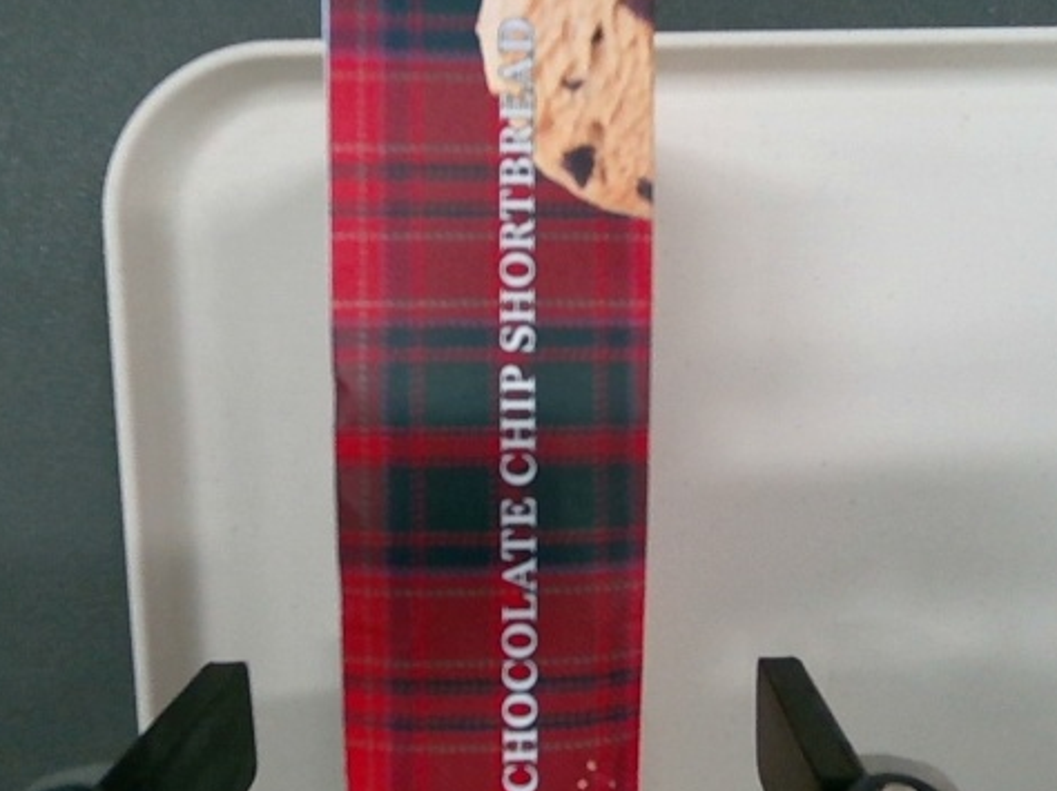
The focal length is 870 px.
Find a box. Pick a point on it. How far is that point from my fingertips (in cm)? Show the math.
Where the fingertips would meet: at (497, 662), depth ≈ 16.3 cm
Box: at (489, 442), depth ≈ 11.8 cm
Forward = object depth - fingertip depth = 11.8 - 16.3 = -4.5 cm
Right of the fingertips ≈ 0.2 cm
Down from the fingertips ≈ -4.5 cm
Distance = √(forward² + right² + down²) = √((-4.5)² + 0.2² + (-4.5)²) = 6.4 cm
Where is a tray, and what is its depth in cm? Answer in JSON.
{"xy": [957, 397], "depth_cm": 19.2}
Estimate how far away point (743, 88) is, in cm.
18.5
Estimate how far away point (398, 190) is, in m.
0.11
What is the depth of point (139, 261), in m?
0.17
